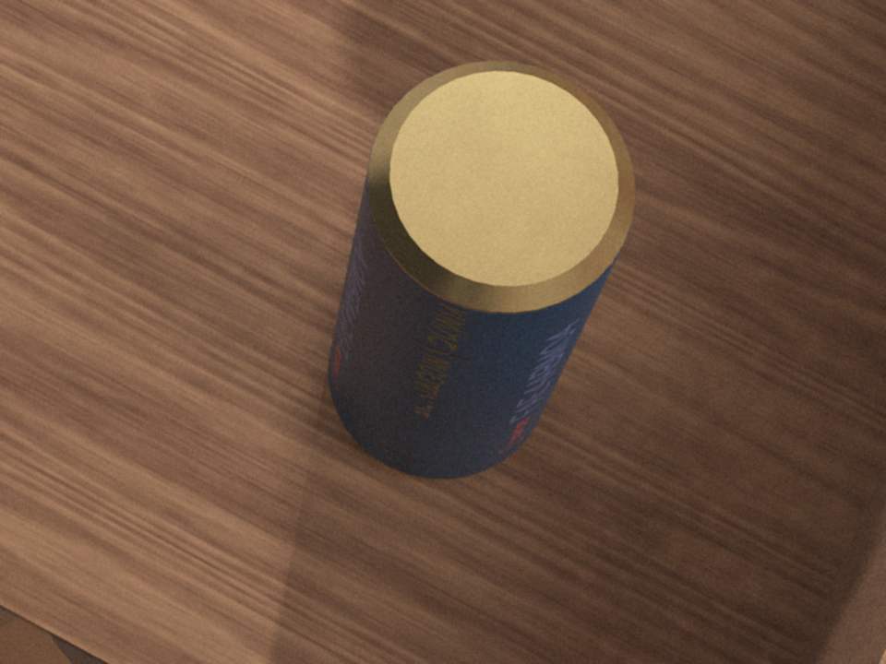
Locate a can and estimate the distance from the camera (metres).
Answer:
[474,265], 0.531 metres

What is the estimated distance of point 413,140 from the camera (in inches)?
21.17

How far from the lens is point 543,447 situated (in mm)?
661

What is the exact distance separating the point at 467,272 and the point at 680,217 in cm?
16.3

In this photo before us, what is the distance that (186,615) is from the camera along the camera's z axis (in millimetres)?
640

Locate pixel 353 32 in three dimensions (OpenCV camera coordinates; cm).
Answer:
(-2.2, -7.5, 69.0)

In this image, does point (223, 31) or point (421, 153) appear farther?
point (223, 31)

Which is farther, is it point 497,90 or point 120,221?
point 120,221

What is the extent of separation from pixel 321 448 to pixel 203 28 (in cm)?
11.2

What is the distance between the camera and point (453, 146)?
0.538m

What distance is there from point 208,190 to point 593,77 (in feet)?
0.334

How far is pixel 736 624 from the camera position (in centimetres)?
65.3

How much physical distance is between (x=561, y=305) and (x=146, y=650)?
15.6 centimetres

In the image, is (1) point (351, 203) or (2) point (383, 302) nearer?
(2) point (383, 302)

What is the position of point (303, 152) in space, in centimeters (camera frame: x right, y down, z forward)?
(-3.4, -4.4, 67.9)

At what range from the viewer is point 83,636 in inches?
25.04

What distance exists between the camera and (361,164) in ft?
2.228

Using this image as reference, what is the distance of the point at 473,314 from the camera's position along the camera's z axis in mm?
536
